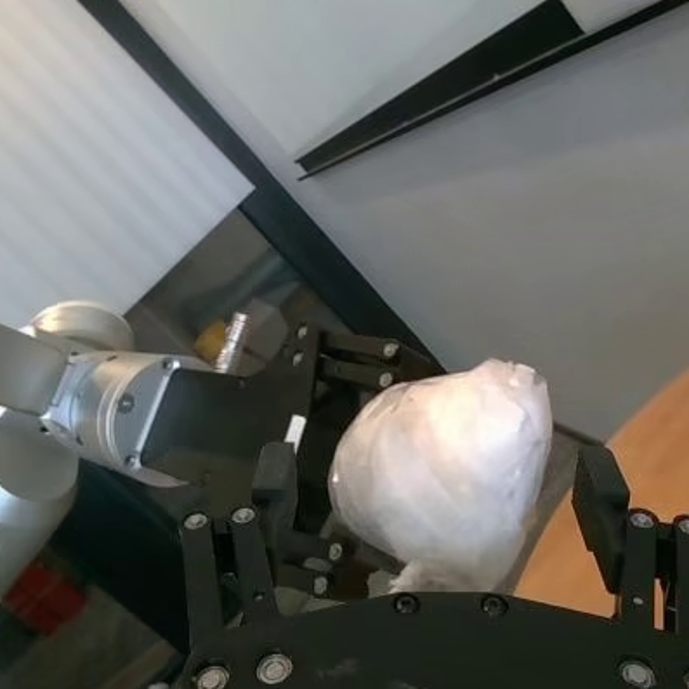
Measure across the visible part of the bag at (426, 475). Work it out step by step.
Actual size ≈ 5.0 cm
Edge pixels: (328, 475), (544, 475)
Apparent size = 544 - 328 = 216 px
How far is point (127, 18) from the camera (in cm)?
204.4
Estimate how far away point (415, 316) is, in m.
2.313
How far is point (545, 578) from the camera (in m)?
0.510
